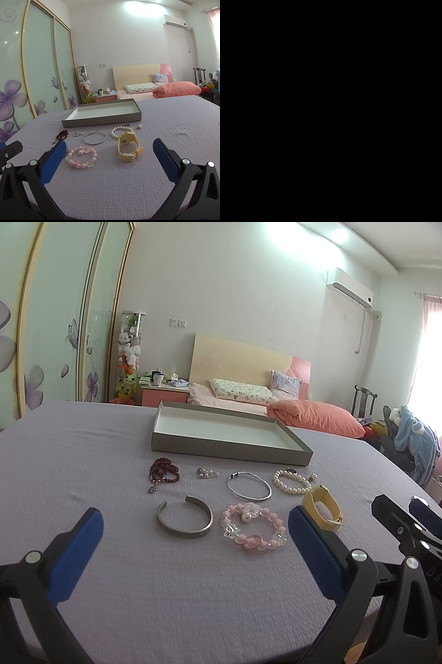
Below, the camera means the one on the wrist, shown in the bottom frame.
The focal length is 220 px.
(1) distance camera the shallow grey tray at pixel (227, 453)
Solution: The shallow grey tray at pixel (227, 453) lies at roughly 406 mm from the camera.
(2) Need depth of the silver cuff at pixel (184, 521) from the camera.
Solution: The silver cuff at pixel (184, 521) lies at roughly 249 mm from the camera.
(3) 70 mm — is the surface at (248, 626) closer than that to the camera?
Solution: no
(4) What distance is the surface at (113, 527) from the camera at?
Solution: Along the camera's viewing axis, the surface at (113, 527) is 210 mm out.
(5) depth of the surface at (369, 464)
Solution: Measured from the camera, the surface at (369, 464) is 575 mm away.
